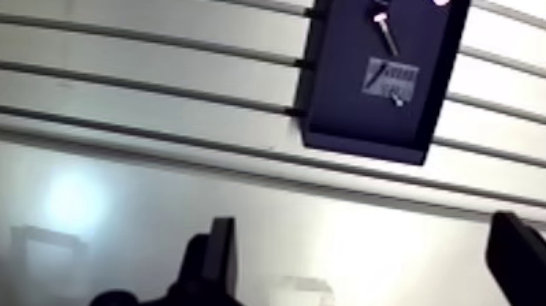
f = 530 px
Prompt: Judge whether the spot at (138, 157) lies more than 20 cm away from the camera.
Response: yes

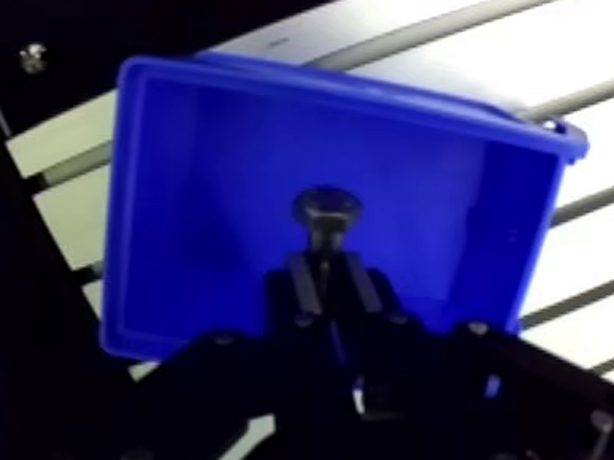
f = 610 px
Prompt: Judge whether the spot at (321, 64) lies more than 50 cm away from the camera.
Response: no

